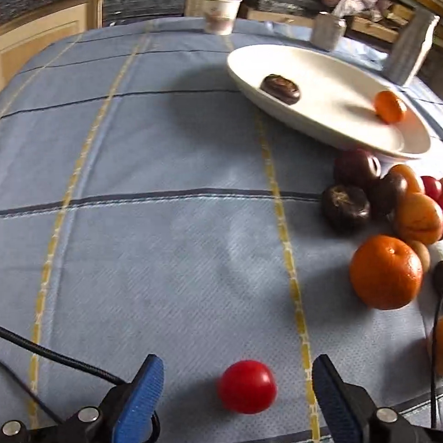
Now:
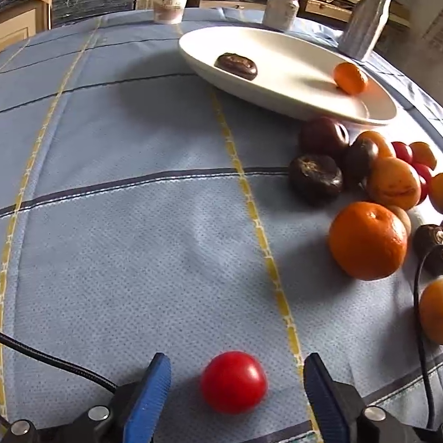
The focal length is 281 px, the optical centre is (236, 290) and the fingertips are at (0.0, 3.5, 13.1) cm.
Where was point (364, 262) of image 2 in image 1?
[379, 293]
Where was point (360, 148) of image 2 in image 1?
[389, 183]
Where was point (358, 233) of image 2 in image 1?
[377, 265]
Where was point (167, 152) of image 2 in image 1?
[210, 169]
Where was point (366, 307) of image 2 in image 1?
[377, 334]
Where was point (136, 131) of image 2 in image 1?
[182, 144]
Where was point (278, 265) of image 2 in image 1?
[301, 288]
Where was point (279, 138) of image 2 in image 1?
[316, 164]
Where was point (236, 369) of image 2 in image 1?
[251, 376]
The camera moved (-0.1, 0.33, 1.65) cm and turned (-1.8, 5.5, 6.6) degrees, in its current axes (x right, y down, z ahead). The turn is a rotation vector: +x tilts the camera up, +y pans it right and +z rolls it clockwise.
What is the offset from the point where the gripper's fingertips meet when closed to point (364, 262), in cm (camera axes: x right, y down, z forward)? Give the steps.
In image 1: (379, 293)
Lens distortion: too large to triangulate
Depth ~ 14.0 cm
Right of the camera ~ 6.9 cm
Down from the camera ~ -1.5 cm
Offset = (right, down, depth) - fingertips = (6.9, -1.5, 14.0) - (0.0, 3.5, 13.1) = (6.9, -5.0, 0.9) cm
Between the fingers? no
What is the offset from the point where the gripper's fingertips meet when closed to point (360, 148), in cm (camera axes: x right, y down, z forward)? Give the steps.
In image 1: (389, 183)
Lens distortion: too large to triangulate
Depth ~ 16.8 cm
Right of the camera ~ 8.9 cm
Down from the camera ~ -10.2 cm
Offset = (right, down, depth) - fingertips = (8.9, -10.2, 16.8) - (0.0, 3.5, 13.1) = (8.9, -13.7, 3.7) cm
Between the fingers? no
